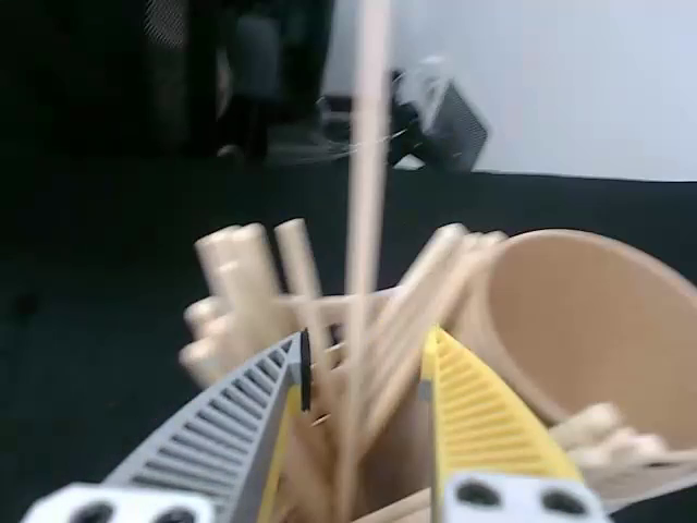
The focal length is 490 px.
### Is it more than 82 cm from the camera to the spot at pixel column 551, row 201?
no

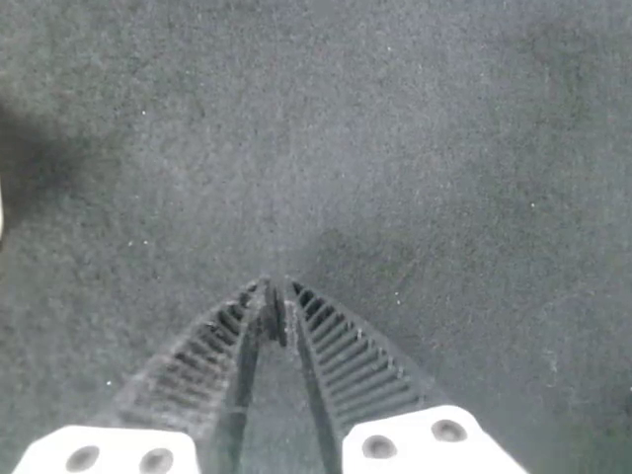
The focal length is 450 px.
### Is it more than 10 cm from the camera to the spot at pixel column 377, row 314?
yes

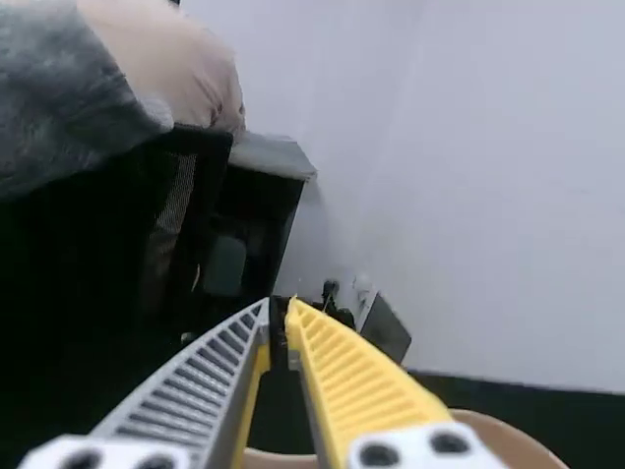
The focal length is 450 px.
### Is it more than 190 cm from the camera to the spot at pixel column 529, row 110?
no

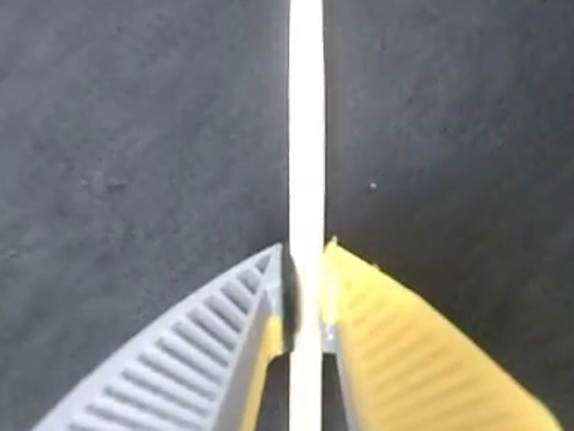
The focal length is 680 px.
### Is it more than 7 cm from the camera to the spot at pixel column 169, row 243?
yes

